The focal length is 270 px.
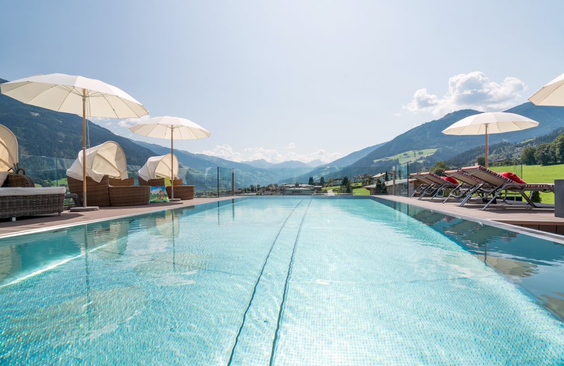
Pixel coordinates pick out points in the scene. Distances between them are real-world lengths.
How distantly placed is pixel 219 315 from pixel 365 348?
0.77 meters

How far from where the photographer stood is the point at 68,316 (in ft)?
4.75

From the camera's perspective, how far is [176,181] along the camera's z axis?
1103 centimetres

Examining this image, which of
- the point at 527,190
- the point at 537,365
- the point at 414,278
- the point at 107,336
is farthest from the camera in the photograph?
the point at 527,190

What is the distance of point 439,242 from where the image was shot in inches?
128

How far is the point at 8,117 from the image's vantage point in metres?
57.4

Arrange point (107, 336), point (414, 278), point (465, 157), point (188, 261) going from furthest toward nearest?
point (465, 157) → point (188, 261) → point (414, 278) → point (107, 336)

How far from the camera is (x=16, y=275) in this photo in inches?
80.6

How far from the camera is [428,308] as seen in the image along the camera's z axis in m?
1.58

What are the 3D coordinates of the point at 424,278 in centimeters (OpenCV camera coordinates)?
(109, 73, 208)

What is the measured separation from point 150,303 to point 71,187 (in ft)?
25.6

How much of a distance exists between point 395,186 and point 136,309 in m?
12.4

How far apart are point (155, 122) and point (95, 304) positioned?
800 cm

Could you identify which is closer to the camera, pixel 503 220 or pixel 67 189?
pixel 503 220

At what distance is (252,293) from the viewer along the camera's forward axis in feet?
6.00

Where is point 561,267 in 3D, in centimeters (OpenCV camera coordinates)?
(226, 68, 220)

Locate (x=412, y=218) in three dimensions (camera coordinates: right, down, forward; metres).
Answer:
(2.61, 0.71, 5.42)

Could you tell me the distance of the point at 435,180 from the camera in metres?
8.94

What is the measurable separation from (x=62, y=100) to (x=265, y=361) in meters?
7.69

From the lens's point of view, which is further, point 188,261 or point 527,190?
point 527,190

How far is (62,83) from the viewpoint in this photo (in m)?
5.15

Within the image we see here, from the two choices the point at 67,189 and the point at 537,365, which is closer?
the point at 537,365

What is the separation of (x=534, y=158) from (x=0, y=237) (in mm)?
41064
